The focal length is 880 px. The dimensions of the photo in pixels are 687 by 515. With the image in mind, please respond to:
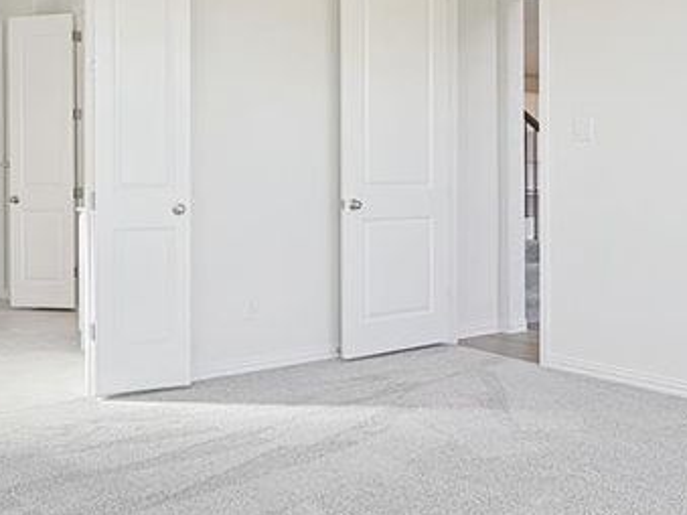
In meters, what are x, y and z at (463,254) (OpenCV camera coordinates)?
(0.80, -0.03, 5.79)

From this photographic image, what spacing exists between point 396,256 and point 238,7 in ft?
5.62

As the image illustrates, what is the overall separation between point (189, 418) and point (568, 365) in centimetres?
205

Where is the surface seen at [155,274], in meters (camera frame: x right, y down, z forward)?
(-0.93, 0.07, 4.56)

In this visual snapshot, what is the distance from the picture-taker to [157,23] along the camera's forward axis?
446 cm

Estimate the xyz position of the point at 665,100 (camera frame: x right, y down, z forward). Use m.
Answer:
(1.60, -0.78, 4.20)

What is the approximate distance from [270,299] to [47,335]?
2.04 meters

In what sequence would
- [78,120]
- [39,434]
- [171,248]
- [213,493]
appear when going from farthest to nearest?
[78,120], [171,248], [39,434], [213,493]

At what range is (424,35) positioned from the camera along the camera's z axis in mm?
5329

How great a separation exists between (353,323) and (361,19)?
69.8 inches

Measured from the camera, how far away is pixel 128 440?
377 centimetres

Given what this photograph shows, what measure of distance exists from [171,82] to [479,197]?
224 cm

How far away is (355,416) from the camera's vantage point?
402 cm

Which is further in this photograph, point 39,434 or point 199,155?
point 199,155

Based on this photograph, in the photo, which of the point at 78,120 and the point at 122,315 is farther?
the point at 78,120

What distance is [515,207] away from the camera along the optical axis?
19.5ft

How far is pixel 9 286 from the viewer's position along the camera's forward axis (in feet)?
26.0

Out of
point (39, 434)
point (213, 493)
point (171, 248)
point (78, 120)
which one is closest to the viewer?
point (213, 493)

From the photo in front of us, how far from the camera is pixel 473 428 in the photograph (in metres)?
3.78

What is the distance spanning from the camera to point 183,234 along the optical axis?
4.63 metres

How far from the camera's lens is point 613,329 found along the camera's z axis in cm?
457

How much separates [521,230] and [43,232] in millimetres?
4021

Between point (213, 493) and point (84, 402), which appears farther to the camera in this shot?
point (84, 402)
